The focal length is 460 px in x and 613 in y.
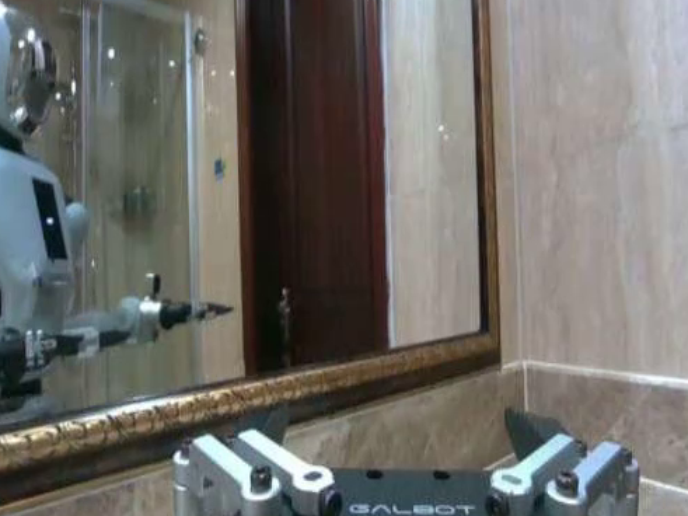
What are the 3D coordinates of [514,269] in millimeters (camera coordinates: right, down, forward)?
(338, 18, 879)

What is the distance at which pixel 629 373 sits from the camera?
2.351 feet

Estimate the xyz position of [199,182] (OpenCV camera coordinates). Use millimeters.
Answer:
(-632, -247, 2066)

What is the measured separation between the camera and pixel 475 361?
0.75 metres

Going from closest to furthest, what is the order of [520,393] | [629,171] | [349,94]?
[629,171], [520,393], [349,94]

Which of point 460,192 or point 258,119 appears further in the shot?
point 258,119

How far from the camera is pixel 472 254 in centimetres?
96.8

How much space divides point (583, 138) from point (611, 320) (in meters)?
0.24

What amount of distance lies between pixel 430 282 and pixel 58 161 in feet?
5.38

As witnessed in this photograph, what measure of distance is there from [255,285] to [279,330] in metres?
0.16

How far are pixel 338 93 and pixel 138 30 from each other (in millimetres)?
1109

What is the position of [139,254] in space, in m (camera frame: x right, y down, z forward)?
(-0.916, -0.010, 2.118)

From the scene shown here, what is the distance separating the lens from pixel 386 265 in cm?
115.9

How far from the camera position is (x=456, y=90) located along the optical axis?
1009mm

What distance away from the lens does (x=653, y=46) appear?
697 mm

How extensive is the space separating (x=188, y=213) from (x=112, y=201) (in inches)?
12.23

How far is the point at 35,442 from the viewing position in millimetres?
381

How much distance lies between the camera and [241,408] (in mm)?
492

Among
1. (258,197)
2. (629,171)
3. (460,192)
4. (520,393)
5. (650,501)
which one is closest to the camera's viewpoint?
(650,501)

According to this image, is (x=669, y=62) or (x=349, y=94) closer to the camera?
(x=669, y=62)

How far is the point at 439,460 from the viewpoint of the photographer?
0.69 meters

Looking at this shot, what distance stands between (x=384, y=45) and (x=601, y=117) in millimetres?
582

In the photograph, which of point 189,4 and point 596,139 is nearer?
point 596,139
